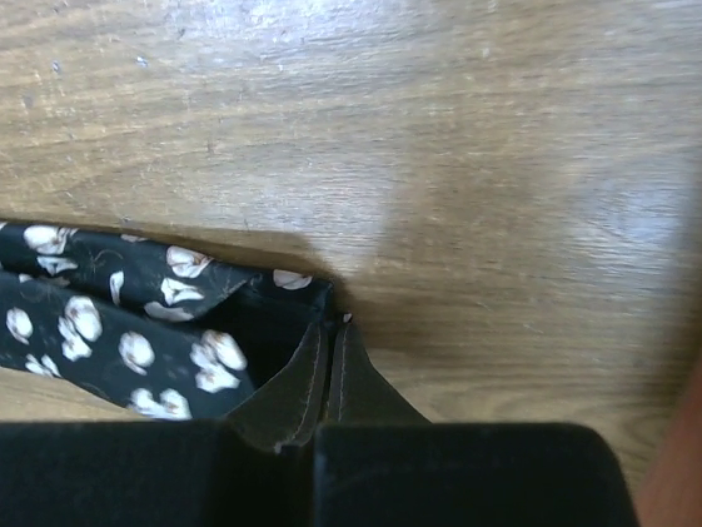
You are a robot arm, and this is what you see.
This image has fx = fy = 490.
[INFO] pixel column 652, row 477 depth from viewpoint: 0.14 meters
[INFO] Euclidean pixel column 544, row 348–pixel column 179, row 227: 0.12 meters
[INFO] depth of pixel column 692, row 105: 0.10 meters
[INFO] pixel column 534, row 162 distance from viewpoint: 0.12 meters
